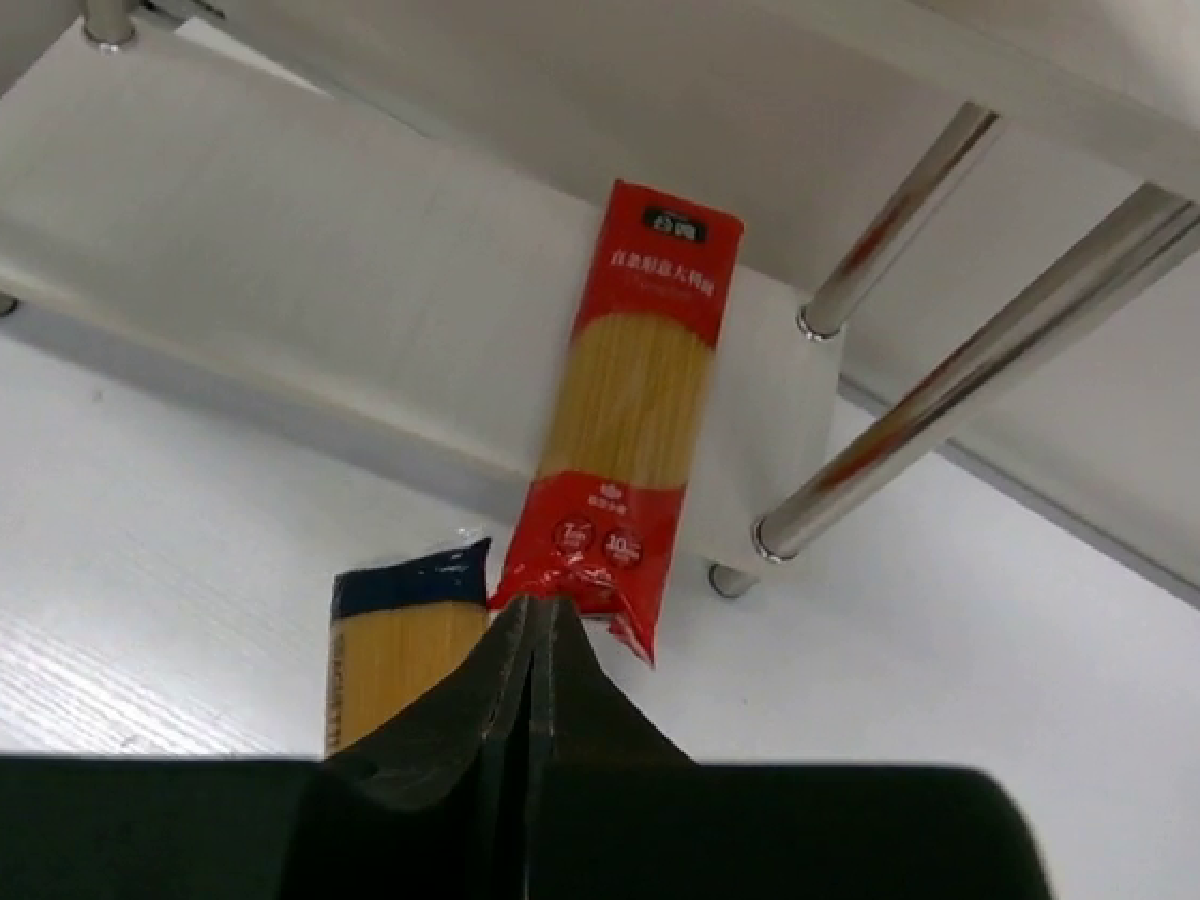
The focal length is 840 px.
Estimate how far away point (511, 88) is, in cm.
56.1
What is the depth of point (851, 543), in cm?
56.4
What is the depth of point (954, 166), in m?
0.400
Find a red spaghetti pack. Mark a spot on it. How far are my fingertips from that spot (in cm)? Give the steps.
Where the fingertips would meet: pixel (541, 616), depth ≈ 14.9 cm
Red spaghetti pack: pixel (605, 502), depth ≈ 40.6 cm
Ahead = object depth - fingertip depth = 40.6 - 14.9 = 25.7 cm
Right of the fingertips ≈ 2.1 cm
Down from the fingertips ≈ -2.2 cm
Straight-line distance = sqrt(ahead^2 + right^2 + down^2) = sqrt(25.7^2 + 2.1^2 + (-2.2)^2) = 25.9 cm
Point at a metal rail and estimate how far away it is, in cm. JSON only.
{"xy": [1134, 247], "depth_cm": 23.7}
